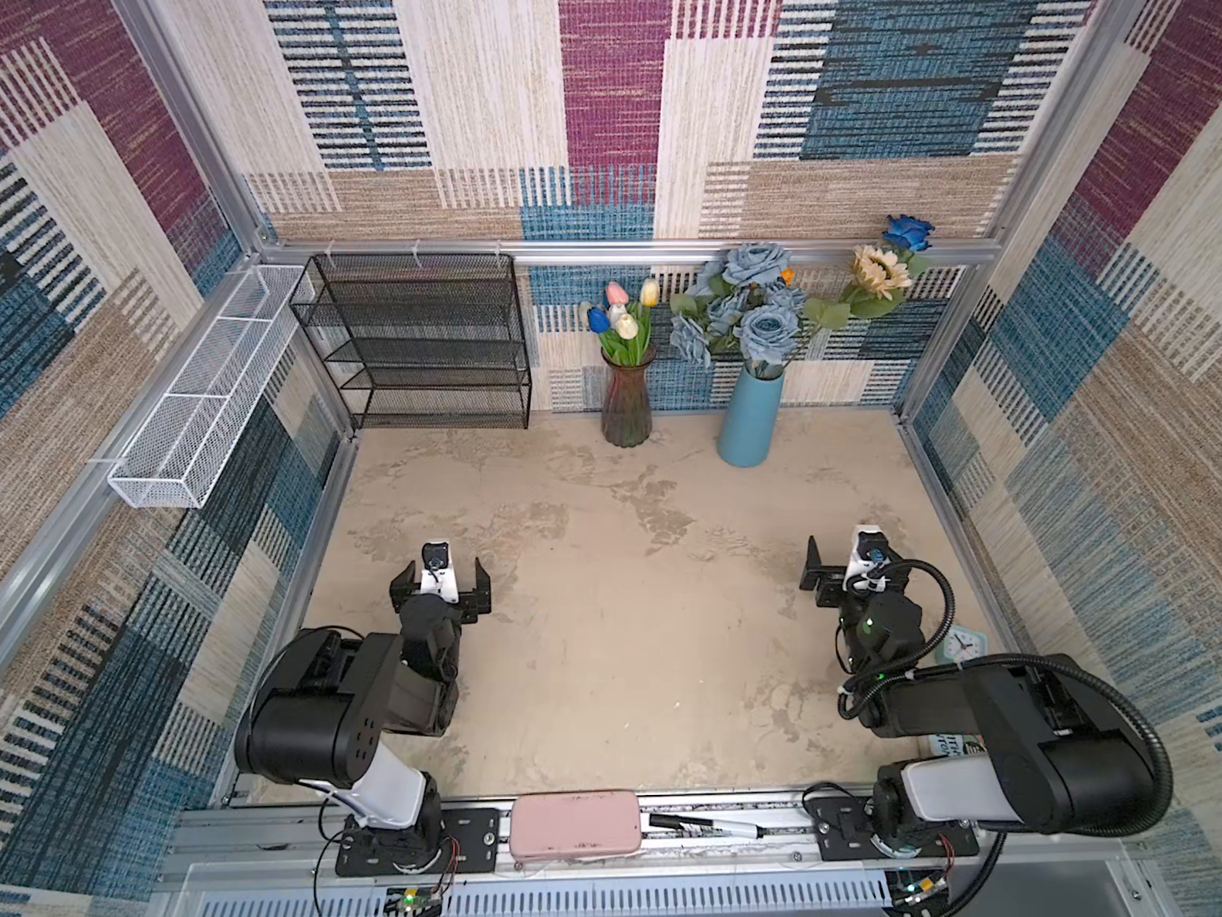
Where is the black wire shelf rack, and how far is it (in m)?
(440, 339), 1.131 m
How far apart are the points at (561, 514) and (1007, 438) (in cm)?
77.7
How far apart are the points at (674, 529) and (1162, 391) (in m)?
0.681
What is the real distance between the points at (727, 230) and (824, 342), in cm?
33.3
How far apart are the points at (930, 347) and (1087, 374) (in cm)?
36.2
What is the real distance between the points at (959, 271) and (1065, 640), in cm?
63.5
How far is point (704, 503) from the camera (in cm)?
109.8
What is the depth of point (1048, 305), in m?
0.882
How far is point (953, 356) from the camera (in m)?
1.138
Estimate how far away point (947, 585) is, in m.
0.657
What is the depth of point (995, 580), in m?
1.024
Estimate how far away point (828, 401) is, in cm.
128.8
